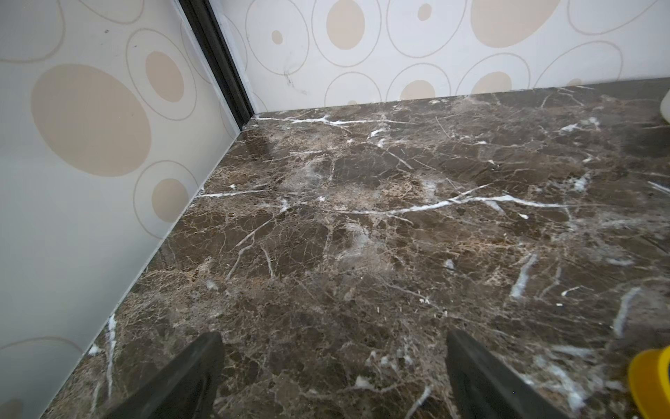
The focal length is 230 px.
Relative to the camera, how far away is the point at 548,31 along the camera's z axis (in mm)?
322

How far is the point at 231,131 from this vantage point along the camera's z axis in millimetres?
453

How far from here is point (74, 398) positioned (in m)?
0.174

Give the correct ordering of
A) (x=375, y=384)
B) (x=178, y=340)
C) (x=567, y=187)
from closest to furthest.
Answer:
1. (x=375, y=384)
2. (x=178, y=340)
3. (x=567, y=187)

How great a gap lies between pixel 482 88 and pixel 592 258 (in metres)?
0.299

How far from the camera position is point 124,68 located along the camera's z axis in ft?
0.903

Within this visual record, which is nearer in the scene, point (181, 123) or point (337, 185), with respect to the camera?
point (337, 185)

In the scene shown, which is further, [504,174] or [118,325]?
[504,174]

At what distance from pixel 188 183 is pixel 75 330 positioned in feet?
0.658

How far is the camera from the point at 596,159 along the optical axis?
232mm

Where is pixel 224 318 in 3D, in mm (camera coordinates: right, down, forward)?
(-89, 84, 194)

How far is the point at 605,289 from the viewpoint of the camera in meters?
0.160

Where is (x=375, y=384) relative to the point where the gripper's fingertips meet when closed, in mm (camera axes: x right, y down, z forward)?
(27, 54, 53)

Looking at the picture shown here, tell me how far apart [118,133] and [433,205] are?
0.357 meters

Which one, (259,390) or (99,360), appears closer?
(259,390)

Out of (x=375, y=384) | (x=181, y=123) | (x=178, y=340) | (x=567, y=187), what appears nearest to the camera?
(x=375, y=384)

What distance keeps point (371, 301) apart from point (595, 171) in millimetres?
246

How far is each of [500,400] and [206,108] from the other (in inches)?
18.41

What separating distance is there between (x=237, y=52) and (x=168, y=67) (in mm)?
120

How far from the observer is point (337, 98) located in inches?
16.74

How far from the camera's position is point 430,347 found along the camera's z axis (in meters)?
0.156

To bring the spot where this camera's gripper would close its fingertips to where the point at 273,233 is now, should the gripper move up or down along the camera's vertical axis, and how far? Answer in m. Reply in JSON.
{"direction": "up", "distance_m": 0.026}

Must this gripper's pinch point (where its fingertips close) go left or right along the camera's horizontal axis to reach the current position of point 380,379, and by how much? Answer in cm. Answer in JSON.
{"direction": "right", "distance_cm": 3.1}

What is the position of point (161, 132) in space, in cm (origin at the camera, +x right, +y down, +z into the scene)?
(-23.3, -9.8, 31.9)

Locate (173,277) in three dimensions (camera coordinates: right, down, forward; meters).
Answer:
(-0.155, 0.062, 0.229)

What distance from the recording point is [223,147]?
0.436m

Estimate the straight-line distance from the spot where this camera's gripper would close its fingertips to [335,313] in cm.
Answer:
8.9
